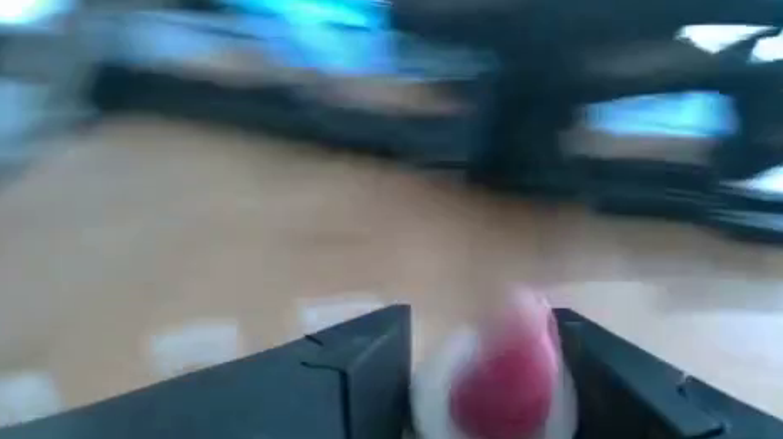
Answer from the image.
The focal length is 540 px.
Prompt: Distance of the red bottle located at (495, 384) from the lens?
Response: about 78 mm

